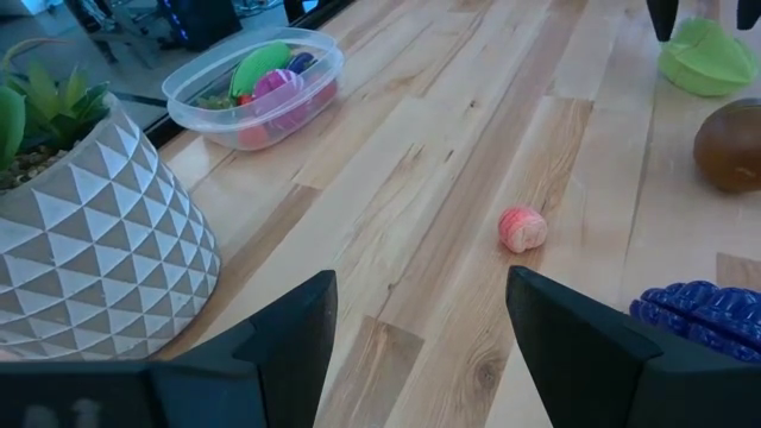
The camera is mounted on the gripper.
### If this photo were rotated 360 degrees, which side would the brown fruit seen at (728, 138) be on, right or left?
right

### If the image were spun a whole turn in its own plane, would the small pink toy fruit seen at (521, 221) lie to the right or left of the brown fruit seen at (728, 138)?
left

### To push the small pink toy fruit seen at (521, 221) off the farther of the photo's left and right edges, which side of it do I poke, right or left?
right

